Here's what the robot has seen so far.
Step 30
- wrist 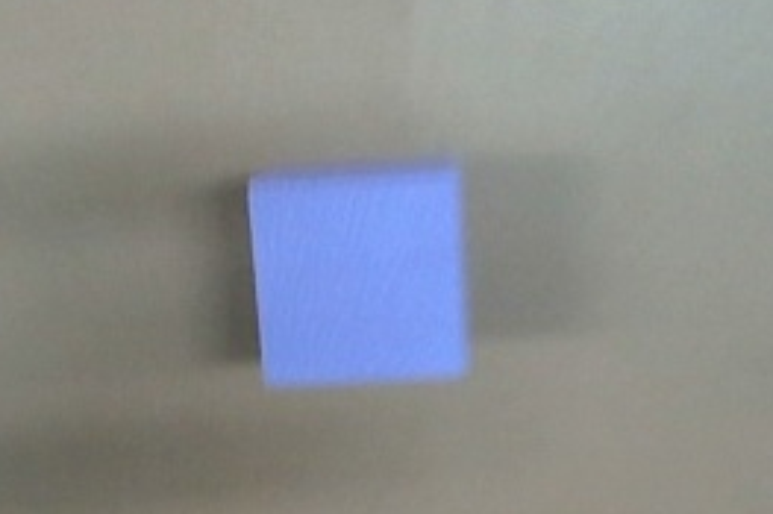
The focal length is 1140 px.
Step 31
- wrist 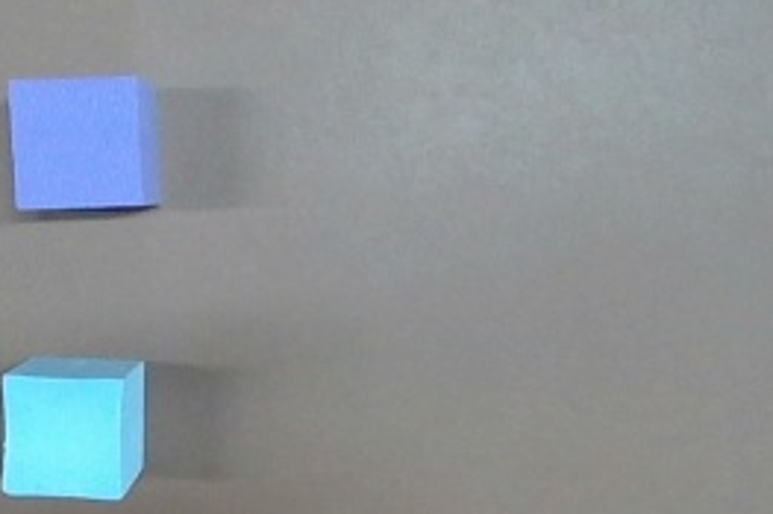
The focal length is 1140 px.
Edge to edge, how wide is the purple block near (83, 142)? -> Maybe 2.6 inches.
